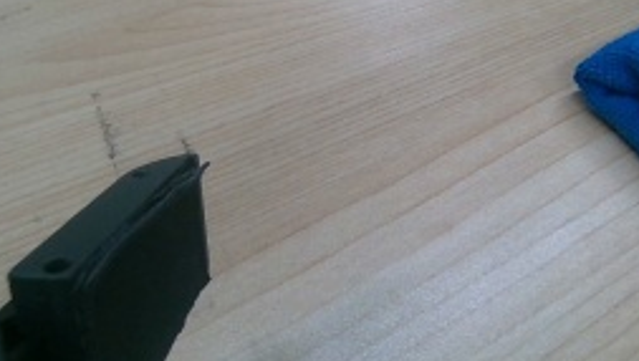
Point (x=519, y=198) appears at a camera distance of 0.16 meters.
The camera is separated from point (x=205, y=258) by 0.10 meters.
In camera coordinates, point (x=89, y=228) has a depth of 0.07 meters.
The camera's distance to point (x=193, y=76) comes out to 0.19 meters.
Along the camera's viewing axis, point (x=337, y=122) is 0.18 meters out.
Measured from the camera, point (x=460, y=44) is 0.19 meters away.
The camera's distance to point (x=79, y=109) comes out to 0.19 meters.
